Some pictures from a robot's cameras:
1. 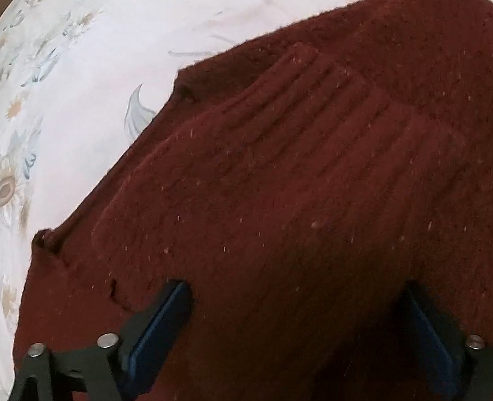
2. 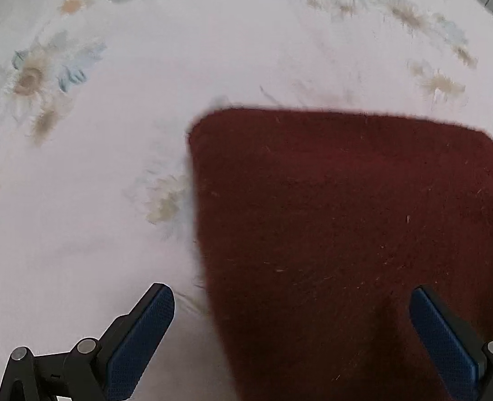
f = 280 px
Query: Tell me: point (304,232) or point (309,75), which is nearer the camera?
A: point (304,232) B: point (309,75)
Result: A
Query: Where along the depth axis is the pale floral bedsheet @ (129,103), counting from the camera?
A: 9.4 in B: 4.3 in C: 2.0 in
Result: A
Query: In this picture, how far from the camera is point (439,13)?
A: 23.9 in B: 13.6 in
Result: B
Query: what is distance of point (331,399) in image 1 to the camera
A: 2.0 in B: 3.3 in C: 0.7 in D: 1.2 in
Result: B
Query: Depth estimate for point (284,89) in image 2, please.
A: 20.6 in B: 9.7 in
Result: B
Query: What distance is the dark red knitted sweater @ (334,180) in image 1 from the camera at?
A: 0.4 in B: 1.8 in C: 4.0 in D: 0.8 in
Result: C
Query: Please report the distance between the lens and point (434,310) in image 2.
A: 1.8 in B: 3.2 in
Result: B
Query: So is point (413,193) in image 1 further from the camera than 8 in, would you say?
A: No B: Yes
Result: A
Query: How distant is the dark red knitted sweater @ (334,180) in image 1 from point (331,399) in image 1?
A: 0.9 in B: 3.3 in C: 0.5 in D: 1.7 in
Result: B
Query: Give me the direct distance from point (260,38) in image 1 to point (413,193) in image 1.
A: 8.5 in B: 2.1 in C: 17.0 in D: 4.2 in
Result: D
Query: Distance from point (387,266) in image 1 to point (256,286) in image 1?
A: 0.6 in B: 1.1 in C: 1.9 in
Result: C
